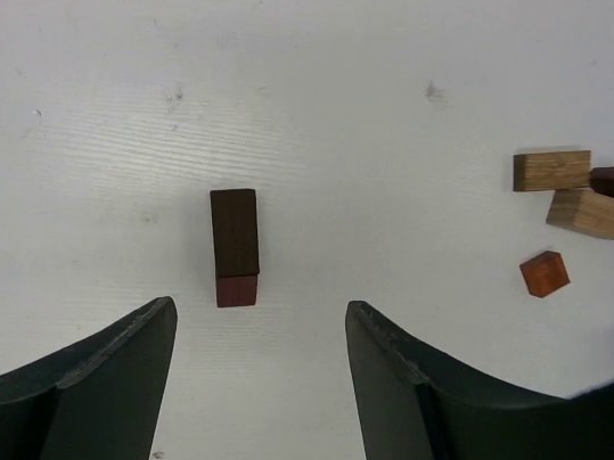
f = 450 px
which direction does the dark brown block near (546,273) need to be dragged to reach the brown cuboid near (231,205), right or left?
left
With the gripper fingers opening to 0.02 m, is the dark brown block near (546,273) narrow enough to fit between them? (yes/no)
No
Is the width of the brown cuboid smaller than 0.058 m? (yes/no)
Yes
